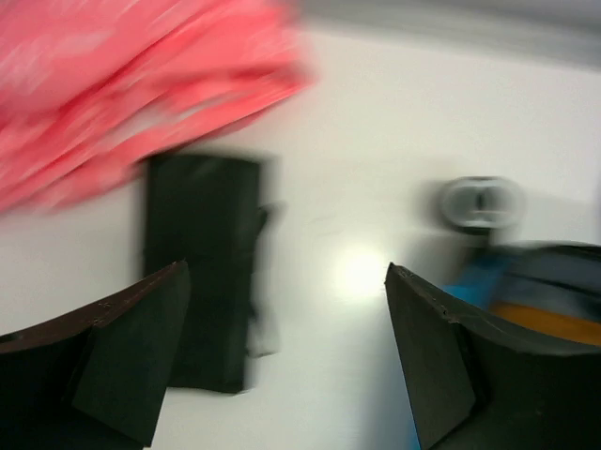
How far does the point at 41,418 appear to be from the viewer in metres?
0.067

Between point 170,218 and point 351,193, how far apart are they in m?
0.190

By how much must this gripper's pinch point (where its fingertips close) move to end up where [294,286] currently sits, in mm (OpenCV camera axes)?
(-3, 46, 240)

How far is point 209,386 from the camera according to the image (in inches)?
13.96

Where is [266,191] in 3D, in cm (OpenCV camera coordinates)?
(-4.1, -3.6, 39.9)

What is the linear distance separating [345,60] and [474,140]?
174 millimetres

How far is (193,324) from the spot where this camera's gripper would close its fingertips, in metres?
0.241

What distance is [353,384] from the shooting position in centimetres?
37.9

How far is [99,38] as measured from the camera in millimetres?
342

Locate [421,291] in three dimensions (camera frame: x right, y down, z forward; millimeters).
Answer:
(35, 20, 109)

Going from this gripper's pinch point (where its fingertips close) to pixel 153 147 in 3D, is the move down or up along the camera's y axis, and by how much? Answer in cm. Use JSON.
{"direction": "up", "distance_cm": 9.5}

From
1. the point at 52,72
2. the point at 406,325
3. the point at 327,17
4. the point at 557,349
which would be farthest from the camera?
the point at 327,17

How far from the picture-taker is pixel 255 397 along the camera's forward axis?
1.227 ft

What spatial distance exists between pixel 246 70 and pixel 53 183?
0.220 m

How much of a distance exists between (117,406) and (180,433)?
1.082 ft

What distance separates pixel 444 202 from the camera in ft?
1.297

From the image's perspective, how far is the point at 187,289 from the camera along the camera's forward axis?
148 mm

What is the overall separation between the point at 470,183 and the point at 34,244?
464 millimetres

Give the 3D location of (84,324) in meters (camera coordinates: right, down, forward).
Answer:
(-0.050, 0.023, 0.084)

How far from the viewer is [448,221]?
40.3 cm

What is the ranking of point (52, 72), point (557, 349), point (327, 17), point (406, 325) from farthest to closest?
point (327, 17) > point (52, 72) > point (406, 325) > point (557, 349)

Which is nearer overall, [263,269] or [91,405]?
[91,405]

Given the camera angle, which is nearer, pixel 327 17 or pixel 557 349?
pixel 557 349

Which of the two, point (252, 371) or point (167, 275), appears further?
point (252, 371)

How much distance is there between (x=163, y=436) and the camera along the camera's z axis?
1.203 ft

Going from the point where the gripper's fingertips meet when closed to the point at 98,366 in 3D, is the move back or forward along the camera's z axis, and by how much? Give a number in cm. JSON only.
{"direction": "back", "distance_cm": 6.6}

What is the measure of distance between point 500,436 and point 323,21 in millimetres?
463
